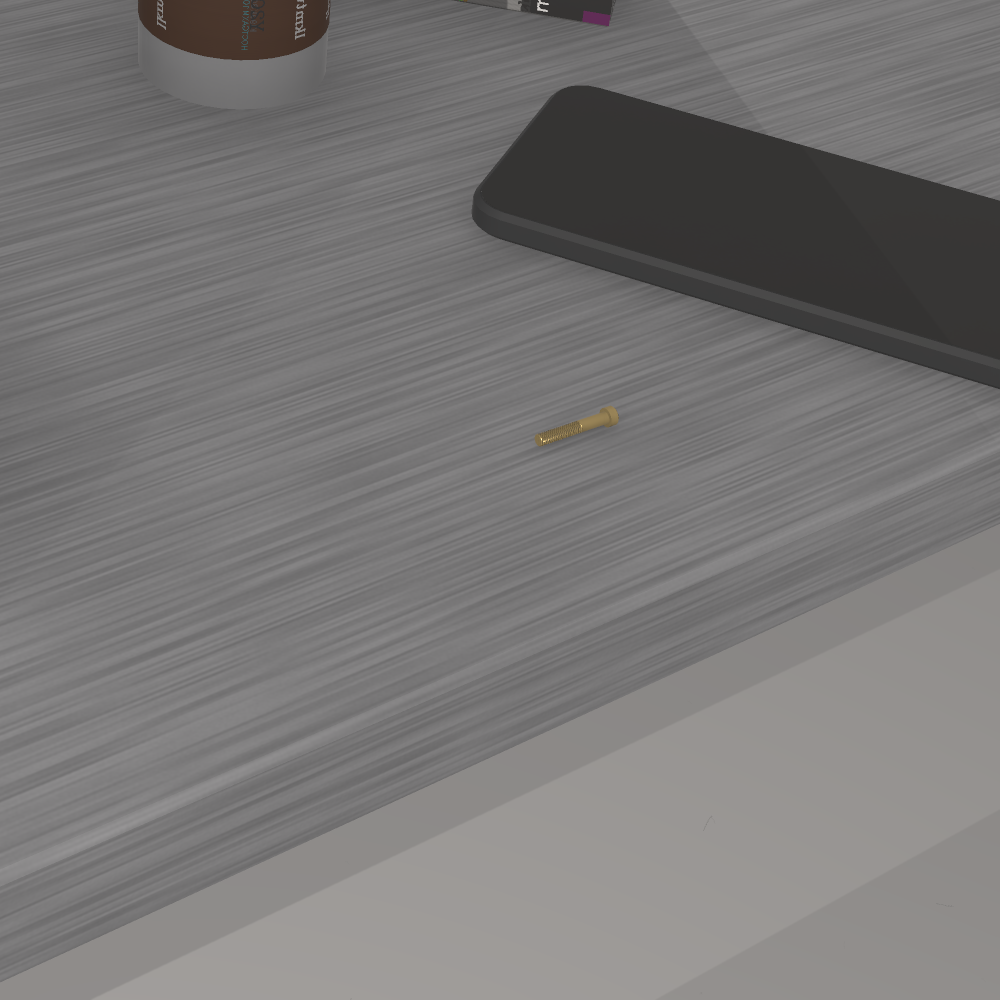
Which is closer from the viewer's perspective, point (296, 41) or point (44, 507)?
point (44, 507)

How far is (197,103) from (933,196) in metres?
0.20

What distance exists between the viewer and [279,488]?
0.50 m

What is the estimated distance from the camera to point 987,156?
64.6 cm

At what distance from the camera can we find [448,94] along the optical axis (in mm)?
641

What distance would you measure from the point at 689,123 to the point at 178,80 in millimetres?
139

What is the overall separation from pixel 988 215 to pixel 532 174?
4.77 inches

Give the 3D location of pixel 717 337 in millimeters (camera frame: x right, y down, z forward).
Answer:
(53, -40, 562)

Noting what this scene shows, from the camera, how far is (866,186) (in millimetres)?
610

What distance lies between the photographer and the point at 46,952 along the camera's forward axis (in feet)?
1.40

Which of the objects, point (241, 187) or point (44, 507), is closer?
point (44, 507)

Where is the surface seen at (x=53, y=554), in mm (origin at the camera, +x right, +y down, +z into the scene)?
(-92, 11, 474)

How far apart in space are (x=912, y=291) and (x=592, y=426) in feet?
0.33

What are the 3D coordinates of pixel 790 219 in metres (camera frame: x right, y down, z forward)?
(0.075, -0.073, 0.592)

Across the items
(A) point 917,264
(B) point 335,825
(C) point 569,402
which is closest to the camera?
(B) point 335,825

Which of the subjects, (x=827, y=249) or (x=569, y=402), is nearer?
(x=569, y=402)

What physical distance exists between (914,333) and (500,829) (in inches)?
44.31

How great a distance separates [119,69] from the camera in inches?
24.90

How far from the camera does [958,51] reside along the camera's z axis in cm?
69.5

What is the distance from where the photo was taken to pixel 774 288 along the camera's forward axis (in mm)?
566

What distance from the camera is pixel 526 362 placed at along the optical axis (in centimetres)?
54.5

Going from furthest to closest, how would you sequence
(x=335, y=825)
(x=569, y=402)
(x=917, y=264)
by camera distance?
(x=917, y=264), (x=569, y=402), (x=335, y=825)

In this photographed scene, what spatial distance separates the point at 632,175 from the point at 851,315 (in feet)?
0.25
